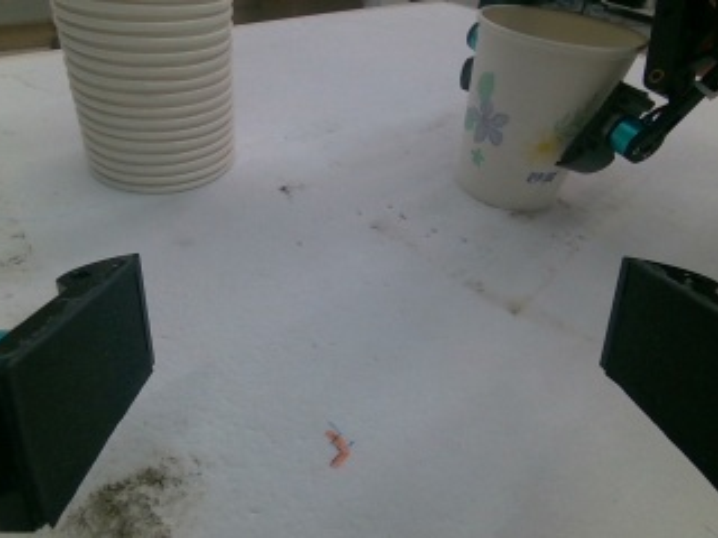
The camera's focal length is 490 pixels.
| the small orange scrap at pixel (339,449) depth (centimetres) | 14 |
| the spot at (683,153) to the spot at (57,133) depth separation (centimetres) | 9 |
| estimated 3D distance, the small orange scrap at pixel (339,449) to the spot at (649,498) (centimetres) | 9 |
| distance camera to the spot at (68,317) (centimetres) | 7 |
| the spot at (299,240) camera depth (centimetres) | 21 |
| farther object (the spot at (649,498) | the spot at (429,122)) | spot at (429,122) |
| the spot at (270,505) observed depth (centimetres) | 12 |
| spatial distance the spot at (68,317) to the spot at (57,133) (centimetres) | 24 |
